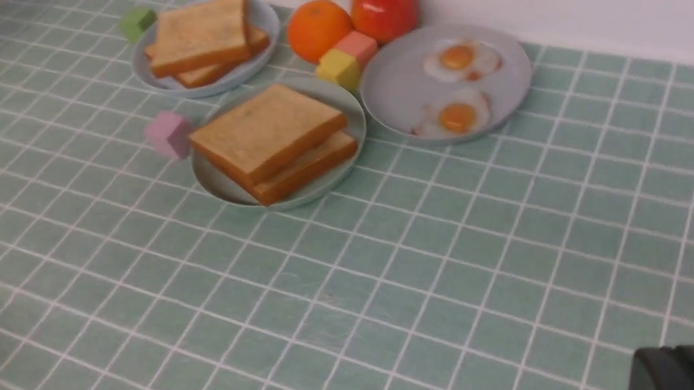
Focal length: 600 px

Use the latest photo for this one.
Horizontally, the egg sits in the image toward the right.
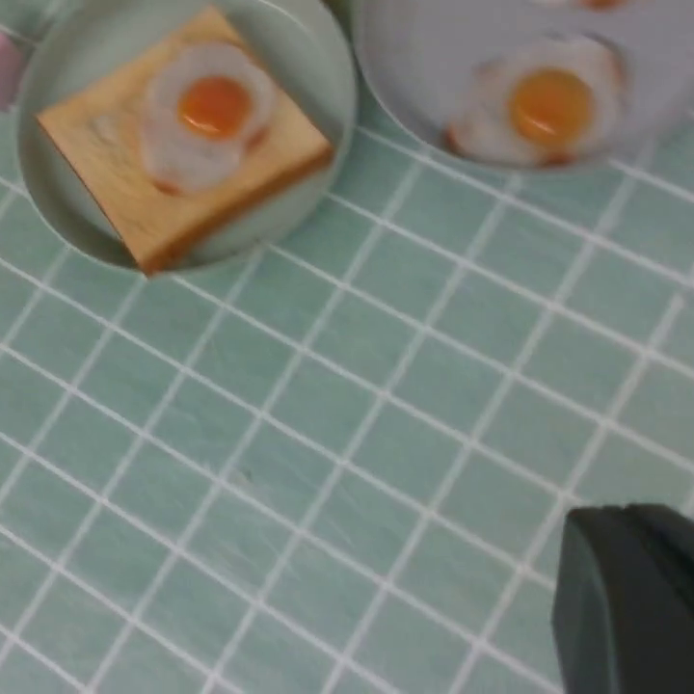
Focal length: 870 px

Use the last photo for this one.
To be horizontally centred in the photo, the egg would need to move right.
